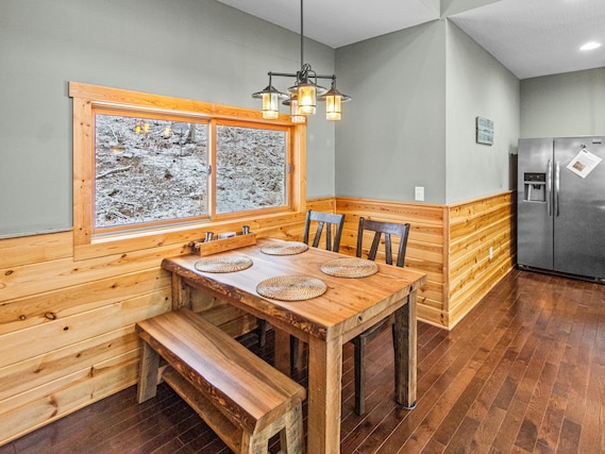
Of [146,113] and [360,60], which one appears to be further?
[360,60]

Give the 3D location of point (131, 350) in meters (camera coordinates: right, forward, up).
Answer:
(-1.08, 2.32, -0.78)

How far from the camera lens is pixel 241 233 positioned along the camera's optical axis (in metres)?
2.81

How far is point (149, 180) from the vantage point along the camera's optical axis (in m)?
2.50

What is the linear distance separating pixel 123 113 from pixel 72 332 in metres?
1.35

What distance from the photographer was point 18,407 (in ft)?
6.23

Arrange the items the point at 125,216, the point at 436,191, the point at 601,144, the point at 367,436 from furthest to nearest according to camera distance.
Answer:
the point at 601,144, the point at 436,191, the point at 125,216, the point at 367,436

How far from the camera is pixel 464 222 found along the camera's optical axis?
3.35 meters

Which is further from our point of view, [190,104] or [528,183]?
[528,183]

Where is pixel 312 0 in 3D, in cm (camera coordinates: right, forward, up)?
(7, 269, 168)

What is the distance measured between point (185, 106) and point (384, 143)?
1823 mm

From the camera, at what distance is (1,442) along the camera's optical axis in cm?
185

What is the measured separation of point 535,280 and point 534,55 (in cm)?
259

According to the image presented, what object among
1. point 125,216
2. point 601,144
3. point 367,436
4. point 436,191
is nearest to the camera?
point 367,436

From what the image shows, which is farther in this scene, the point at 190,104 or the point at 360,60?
the point at 360,60

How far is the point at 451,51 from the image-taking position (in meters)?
3.05

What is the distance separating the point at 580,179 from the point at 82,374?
5.21 m

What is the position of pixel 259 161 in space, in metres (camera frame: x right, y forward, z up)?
(-0.37, 3.19, 0.58)

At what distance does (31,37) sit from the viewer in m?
1.87

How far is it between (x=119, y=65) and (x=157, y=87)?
9.5 inches

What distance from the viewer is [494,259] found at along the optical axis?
4224mm

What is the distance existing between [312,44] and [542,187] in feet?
11.0

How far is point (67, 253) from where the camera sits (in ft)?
6.65
